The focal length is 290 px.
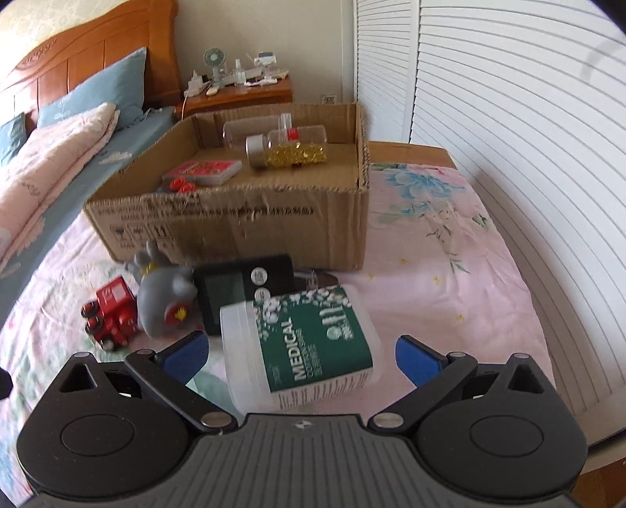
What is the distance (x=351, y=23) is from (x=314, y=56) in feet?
0.87

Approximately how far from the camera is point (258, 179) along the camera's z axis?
31.2 cm

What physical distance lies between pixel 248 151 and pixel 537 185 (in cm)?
38.7

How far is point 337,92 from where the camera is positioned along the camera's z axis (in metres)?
1.32

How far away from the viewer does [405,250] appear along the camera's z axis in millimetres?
246

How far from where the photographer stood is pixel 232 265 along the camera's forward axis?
0.19 meters

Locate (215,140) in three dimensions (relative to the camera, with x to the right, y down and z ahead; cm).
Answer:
(-13.2, -19.5, 40.1)

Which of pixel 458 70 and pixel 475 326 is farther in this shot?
pixel 458 70

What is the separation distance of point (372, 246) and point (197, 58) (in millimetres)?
1421

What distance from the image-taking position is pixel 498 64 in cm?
28.9

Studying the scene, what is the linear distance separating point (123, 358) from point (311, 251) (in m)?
0.17

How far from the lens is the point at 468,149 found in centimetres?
45.0

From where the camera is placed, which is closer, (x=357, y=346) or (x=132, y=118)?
(x=357, y=346)

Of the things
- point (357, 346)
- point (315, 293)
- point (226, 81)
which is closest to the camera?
point (357, 346)

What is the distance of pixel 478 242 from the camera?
0.784 feet

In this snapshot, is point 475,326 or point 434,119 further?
point 434,119

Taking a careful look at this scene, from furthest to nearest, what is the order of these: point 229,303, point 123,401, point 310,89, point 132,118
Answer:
1. point 310,89
2. point 132,118
3. point 229,303
4. point 123,401

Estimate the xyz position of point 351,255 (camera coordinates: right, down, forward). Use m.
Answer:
(0.036, -0.009, 0.212)

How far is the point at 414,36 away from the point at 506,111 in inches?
15.20

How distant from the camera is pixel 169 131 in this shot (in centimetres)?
32.9

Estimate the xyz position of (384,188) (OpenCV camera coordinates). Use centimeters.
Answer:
(9.5, -9.2, 31.7)

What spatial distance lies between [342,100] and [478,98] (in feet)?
3.74

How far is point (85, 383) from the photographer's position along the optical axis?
2.64 inches
